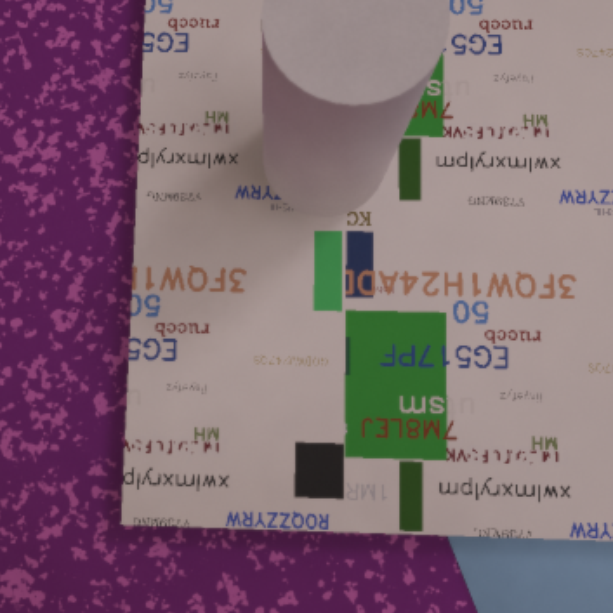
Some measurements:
Estimate how far the cylinder sits to the left or right of the gripper tips. Report lengths in m.
0.011 metres to the right.
wrist view, how much up or down to line the jaws with the cylinder (m)?
0.049 metres up.
how far is the surface at <445, 370> off the gripper centerline, left or right (m)?
0.048 metres to the right.
Based on this wrist cam shot, is the book left of where the TCP is now? Write 1 for yes and 0 for no.
0
In this wrist-cam shot, is the surface at <556, 431> right of the fingers? Write 1 for yes and 0 for no.
1
